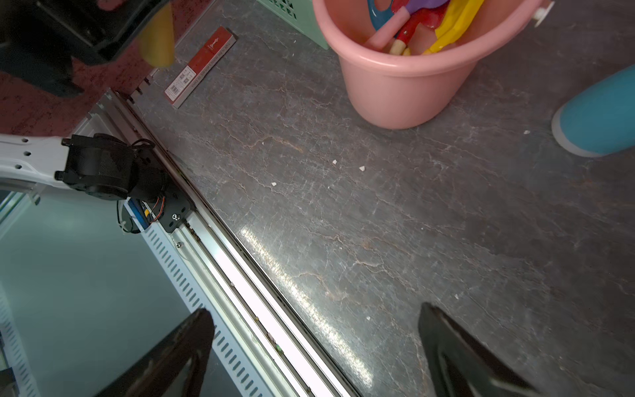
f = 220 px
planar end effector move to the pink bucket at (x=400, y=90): 4 inches to the right and 3 inches up
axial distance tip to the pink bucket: 8 inches
